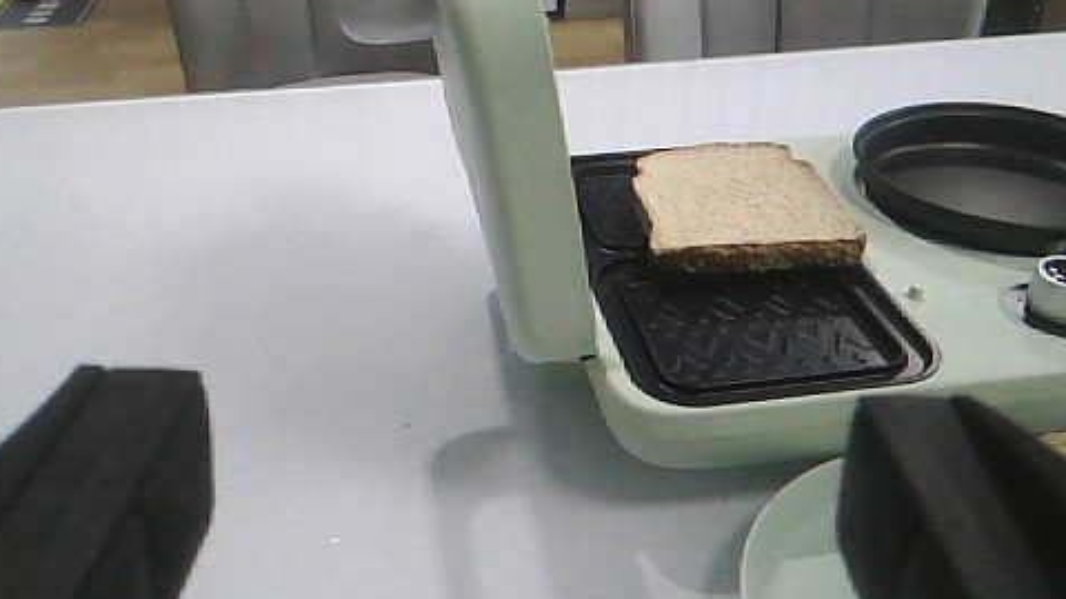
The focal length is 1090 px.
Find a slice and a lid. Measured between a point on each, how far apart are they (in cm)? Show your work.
Slice: pixel (725, 205), depth ≈ 57.5 cm
Lid: pixel (494, 36), depth ≈ 35.6 cm
Gap in the image plane ≈ 12.7 cm
Depth gap = 57.5 - 35.6 = 21.9 cm
Total distance = sqrt(gap in the image plane^2 + depth gap^2) = sqrt(12.7^2 + 21.9^2) = 25.3 cm
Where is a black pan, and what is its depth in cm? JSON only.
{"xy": [1011, 180], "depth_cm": 63.9}
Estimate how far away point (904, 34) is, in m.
1.44
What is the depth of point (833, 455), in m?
0.47
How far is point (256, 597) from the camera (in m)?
0.43
